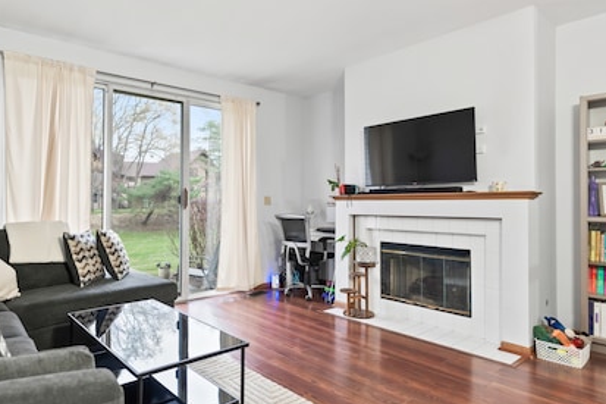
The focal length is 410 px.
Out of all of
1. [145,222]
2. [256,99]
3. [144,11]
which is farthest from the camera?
[256,99]

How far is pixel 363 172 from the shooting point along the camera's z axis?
4.38 meters

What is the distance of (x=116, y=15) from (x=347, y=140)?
2.47 meters

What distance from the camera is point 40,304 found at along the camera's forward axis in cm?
249

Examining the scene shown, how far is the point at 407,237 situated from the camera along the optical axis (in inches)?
155

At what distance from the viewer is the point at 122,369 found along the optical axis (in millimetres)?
2032

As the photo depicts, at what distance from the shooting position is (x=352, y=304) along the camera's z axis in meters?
4.01

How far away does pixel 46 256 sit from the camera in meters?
2.98

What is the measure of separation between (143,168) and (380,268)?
8.64 feet

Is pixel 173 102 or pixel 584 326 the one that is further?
pixel 173 102

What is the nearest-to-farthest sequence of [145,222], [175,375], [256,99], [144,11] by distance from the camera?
[175,375], [144,11], [145,222], [256,99]

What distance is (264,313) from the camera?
13.3ft

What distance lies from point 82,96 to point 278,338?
2.75 metres

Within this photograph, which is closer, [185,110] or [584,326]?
[584,326]

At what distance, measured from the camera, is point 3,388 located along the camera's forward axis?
677 mm

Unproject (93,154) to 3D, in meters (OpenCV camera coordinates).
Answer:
(-2.02, -0.44, 3.83)

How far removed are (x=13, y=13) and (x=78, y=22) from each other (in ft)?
1.49

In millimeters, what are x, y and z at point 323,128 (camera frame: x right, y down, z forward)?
(241, -942, 5550)

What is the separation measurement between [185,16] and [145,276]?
2078 millimetres

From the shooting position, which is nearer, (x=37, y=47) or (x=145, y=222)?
(x=37, y=47)

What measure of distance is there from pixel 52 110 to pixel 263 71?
2.17m

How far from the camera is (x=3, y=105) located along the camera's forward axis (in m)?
3.29

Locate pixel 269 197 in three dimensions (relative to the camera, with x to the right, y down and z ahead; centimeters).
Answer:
(-46, -4, 537)
